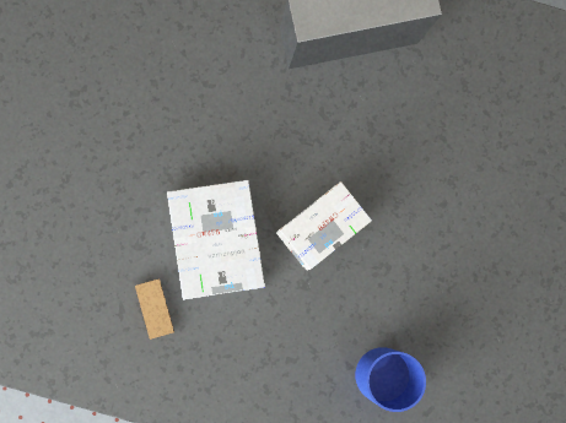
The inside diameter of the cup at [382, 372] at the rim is 5.9 centimetres.
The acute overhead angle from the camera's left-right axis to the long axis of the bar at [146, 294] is 74°.
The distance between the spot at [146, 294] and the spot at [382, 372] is 28.5 centimetres.
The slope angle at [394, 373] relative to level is 0°.
